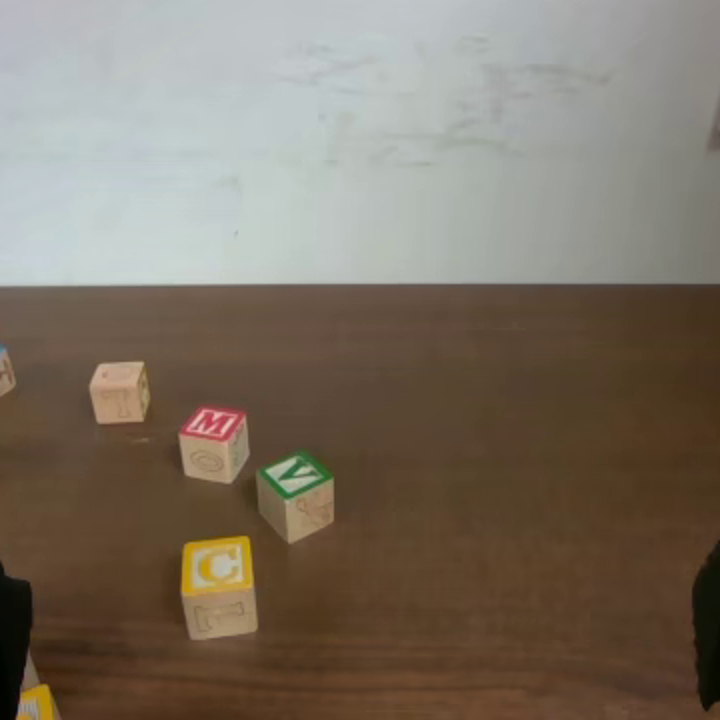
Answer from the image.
Holding the camera still, in which sideways direction must the block located at 221,611 be moved to be centred in the image?
Options: right | left
right

Is the width of the block located at 221,611 smaller than 6 cm?
Options: Yes | No
Yes

